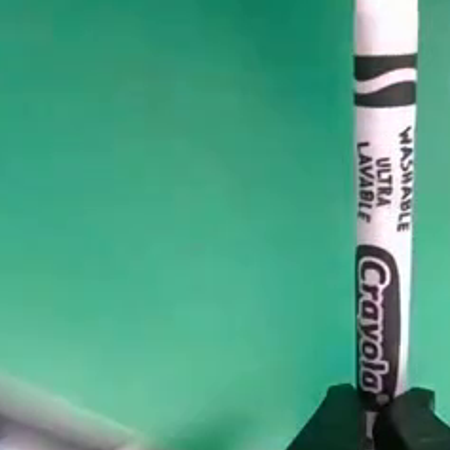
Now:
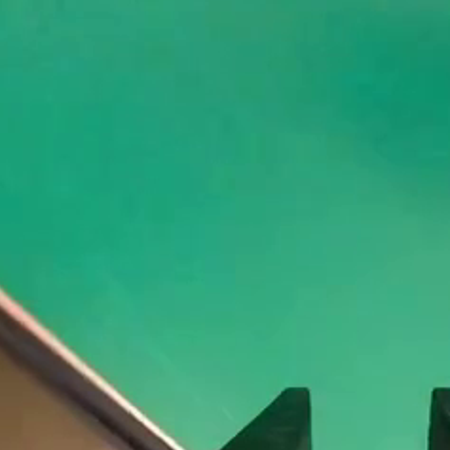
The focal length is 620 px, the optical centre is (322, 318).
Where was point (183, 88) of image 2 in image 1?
out of view
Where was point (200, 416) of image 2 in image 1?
out of view
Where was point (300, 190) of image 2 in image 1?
out of view
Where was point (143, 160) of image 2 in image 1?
out of view
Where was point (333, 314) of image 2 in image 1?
out of view
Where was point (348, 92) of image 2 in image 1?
out of view
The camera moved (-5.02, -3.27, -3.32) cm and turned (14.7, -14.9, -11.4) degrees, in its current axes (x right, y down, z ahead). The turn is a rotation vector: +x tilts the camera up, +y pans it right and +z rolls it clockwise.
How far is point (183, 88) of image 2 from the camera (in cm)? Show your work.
In image 1: out of view, so can't triangulate
Depth by eye ~ 15.3 cm
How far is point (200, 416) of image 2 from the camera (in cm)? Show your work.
In image 1: out of view, so can't triangulate
Depth by eye ~ 20.9 cm
